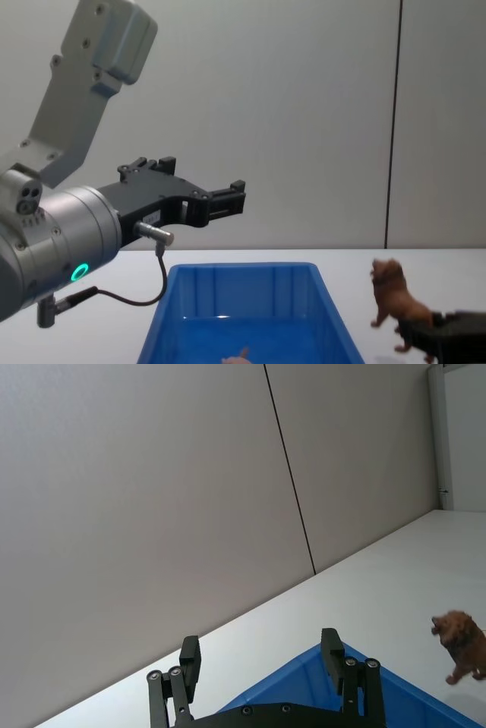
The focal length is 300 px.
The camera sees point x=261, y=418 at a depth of 56 centimeters.
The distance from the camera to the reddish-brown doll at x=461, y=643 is 25 centimeters.
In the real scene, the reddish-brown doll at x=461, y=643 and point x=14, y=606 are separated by 54 centimeters, point to point.
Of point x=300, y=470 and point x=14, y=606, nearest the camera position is point x=14, y=606.
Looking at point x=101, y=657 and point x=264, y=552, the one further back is point x=264, y=552.
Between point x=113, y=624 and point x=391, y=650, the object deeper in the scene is point x=113, y=624.
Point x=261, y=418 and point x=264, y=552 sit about 26 centimeters from each other.
